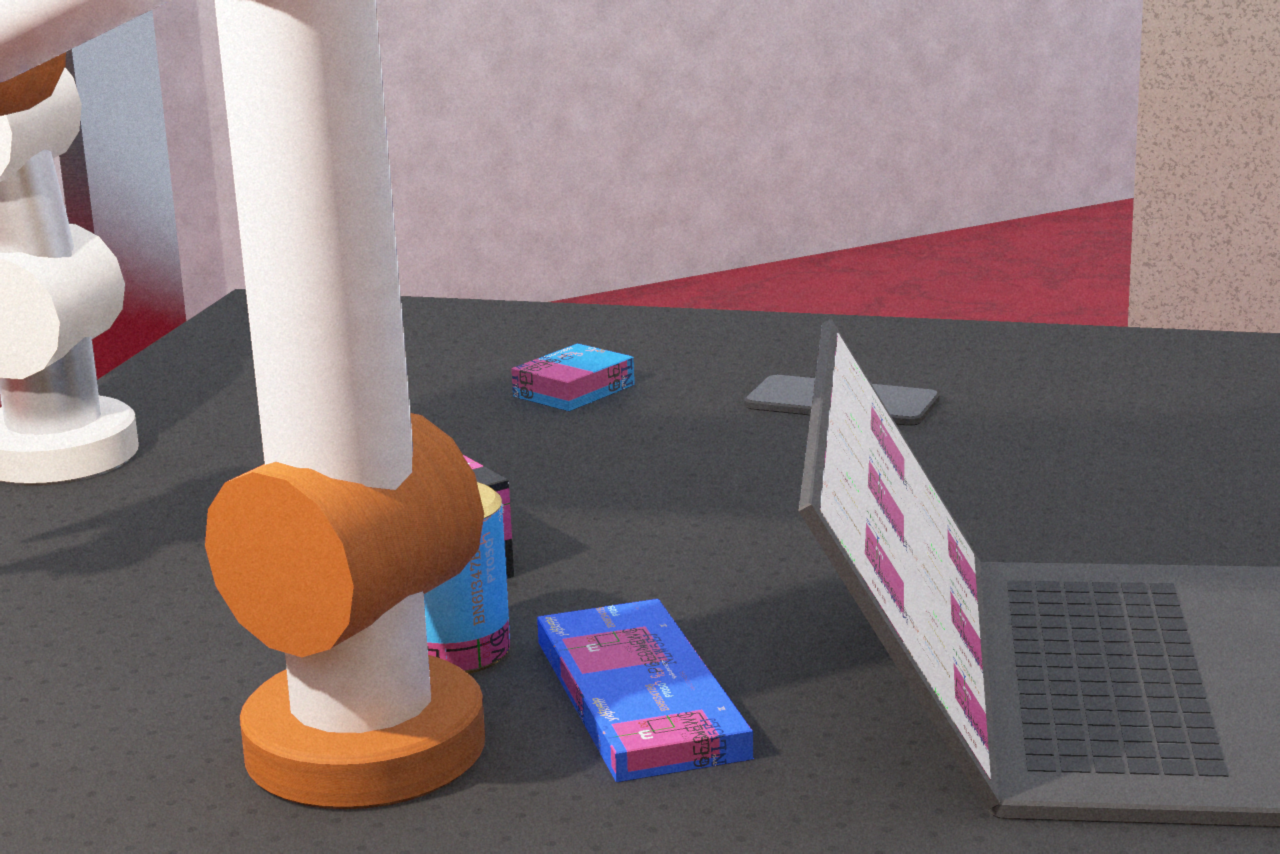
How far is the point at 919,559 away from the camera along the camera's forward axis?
131.0cm

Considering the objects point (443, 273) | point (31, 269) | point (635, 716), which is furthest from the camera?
point (443, 273)

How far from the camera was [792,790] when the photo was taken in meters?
1.225

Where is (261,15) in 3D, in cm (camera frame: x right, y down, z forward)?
(-19.4, -21.1, 109.8)

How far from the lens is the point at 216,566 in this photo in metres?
1.218

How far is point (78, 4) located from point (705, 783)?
22.10 inches

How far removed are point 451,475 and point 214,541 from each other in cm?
13.9

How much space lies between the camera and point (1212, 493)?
162.7 cm

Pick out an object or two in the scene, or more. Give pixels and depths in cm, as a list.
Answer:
- laptop [1049,642]: 136.5 cm

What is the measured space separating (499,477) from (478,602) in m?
0.157

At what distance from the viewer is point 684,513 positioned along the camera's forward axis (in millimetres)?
1624

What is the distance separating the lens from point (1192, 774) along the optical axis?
1.201 meters

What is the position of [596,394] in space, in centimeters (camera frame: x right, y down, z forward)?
(-3.8, -2.8, 187.5)

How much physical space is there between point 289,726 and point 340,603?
4.48 inches

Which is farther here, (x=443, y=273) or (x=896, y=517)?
(x=443, y=273)

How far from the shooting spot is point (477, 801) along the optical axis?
1.225 meters

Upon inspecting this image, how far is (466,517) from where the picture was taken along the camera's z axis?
1.240m

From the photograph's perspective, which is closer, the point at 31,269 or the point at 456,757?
the point at 456,757
